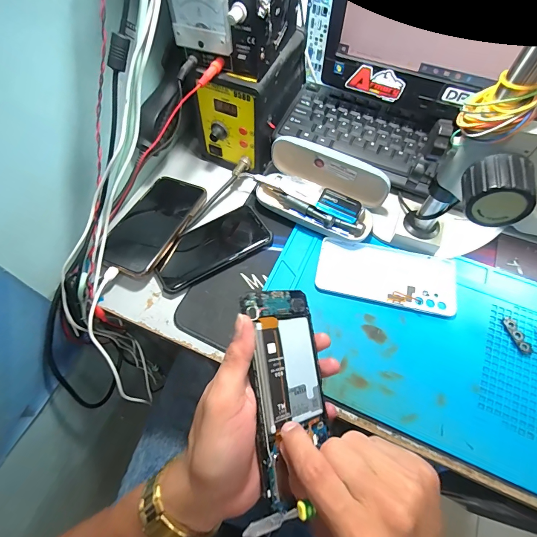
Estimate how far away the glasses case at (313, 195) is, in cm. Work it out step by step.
Opposite edges: (253, 177), (371, 229)
Real size: about 16.7 cm
Size in pixels = sqrt((371 - 253)^2 + (229 - 177)^2) = 129 px
Focal length: about 320 px
Distance from the camera = focal length * real size / size in pixels = 320 * 16.7 / 129 = 41.4 cm
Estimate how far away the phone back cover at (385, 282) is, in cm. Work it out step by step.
Opposite edges: (317, 262), (456, 290)
Real size: about 17.5 cm
Size in pixels = sqrt((456 - 317)^2 + (290 - 262)^2) = 142 px
Distance from the camera = focal length * real size / size in pixels = 320 * 17.5 / 142 = 39.4 cm
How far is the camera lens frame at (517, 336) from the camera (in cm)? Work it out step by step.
Opposite edges: (504, 317), (529, 355)
Real size: about 5.1 cm
Size in pixels = sqrt((529 - 504)^2 + (355 - 317)^2) = 45 px
Distance from the camera = focal length * real size / size in pixels = 320 * 5.1 / 45 = 36.3 cm
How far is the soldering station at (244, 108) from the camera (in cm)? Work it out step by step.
Opposite edges: (296, 28), (235, 165)
Real size: about 21.0 cm
Size in pixels = sqrt((296 - 235)^2 + (165 - 28)^2) = 150 px
Distance from the camera = focal length * real size / size in pixels = 320 * 21.0 / 150 = 44.8 cm
